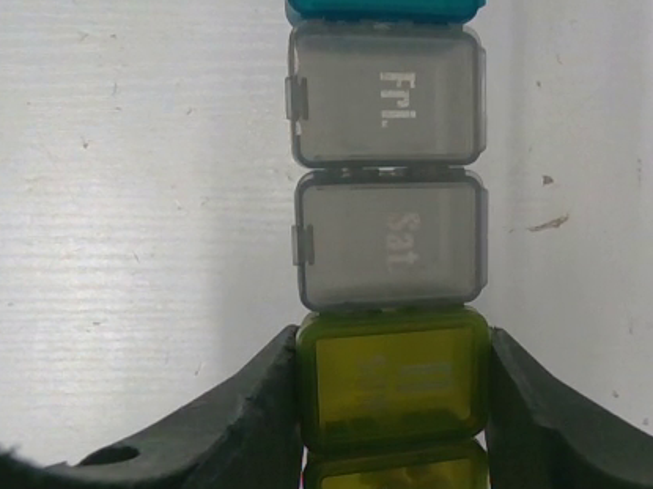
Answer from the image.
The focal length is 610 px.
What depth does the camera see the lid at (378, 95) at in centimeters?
12.0
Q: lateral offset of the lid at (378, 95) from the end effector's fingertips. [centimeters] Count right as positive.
-0.4
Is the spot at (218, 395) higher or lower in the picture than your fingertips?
lower
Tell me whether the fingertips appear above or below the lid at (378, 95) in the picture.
below
